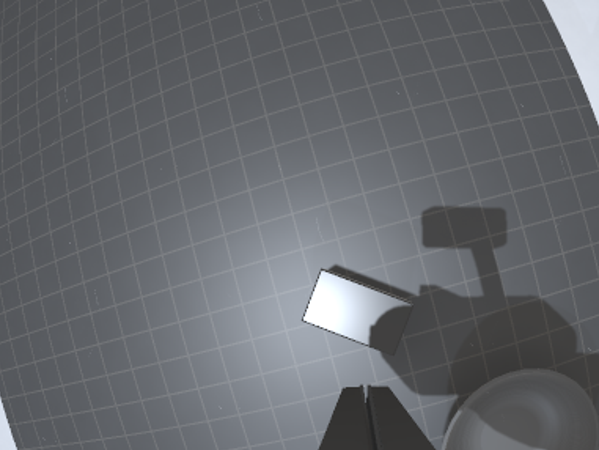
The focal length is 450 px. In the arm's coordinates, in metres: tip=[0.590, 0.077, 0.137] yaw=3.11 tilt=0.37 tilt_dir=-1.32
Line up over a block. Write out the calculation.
Block: pixel (357, 312)
Where the gripper would land: (368, 320)
Offset right in the image ≈ -0.008 m
Offset up in the image ≈ 0.006 m
Image right, in the arm's axes = (cos(yaw), sin(yaw)) = (cos(3.11), sin(3.11)) = (-1.000, 0.032)
Image up, in the arm's axes = (-sin(yaw), cos(yaw)) = (-0.032, -1.000)
Move = offset right * image right + offset up * image up = -0.008 * (-1.000, 0.032) + 0.006 * (-0.032, -1.000) = (0.008, -0.006) m
Target = tip + move = (0.590, 0.077) + (0.008, -0.006) = (0.598, 0.071) m
Length of the move = sqrt(0.008^2 + (-0.006)^2) = 0.010 m
Lined up before moving (within 0.02 m)? 0.010 < 0.02, so yes
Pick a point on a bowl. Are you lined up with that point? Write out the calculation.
Bowl: pixel (522, 444)
Where the gripper would land: (368, 320)
Offset right in the image ≈ 0.140 m
Offset up in the image ≈ -0.121 m
Image right, in the arm's axes = (cos(yaw), sin(yaw)) = (cos(3.11), sin(3.11)) = (-1.000, 0.032)
Image up, in the arm's axes = (-sin(yaw), cos(yaw)) = (-0.032, -1.000)
Move = offset right * image right + offset up * image up = 0.140 * (-1.000, 0.032) + (-0.121) * (-0.032, -1.000) = (-0.136, 0.125) m
Target = tip + move = (0.590, 0.077) + (-0.136, 0.125) = (0.454, 0.202) m
Length of the move = sqrt((-0.136)^2 + 0.125^2) = 0.185 m
Lined up (within 0.02 m)? 0.185 >= 0.02, so no
